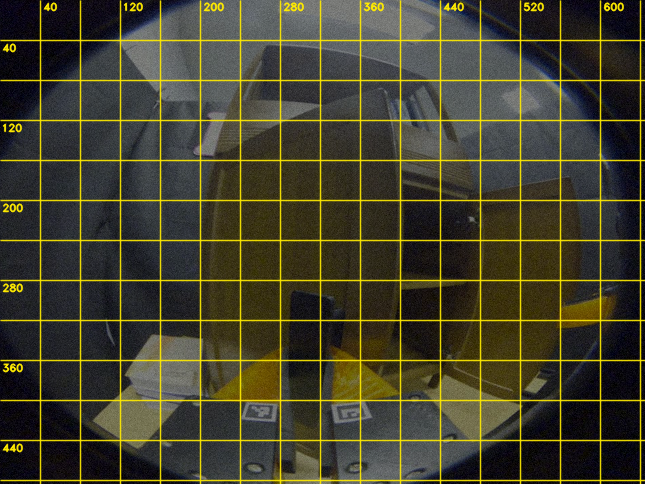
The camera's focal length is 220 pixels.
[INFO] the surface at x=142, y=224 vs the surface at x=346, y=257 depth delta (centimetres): 51.5
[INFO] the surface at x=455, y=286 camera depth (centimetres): 50.3
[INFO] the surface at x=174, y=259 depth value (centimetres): 74.0
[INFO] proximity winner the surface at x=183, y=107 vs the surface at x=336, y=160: surface at x=336, y=160
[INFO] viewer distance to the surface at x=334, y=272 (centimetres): 16.3
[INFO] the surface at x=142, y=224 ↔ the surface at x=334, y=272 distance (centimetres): 92.8
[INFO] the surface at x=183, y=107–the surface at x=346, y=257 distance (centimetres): 136.0
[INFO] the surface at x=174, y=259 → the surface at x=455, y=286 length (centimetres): 101.6
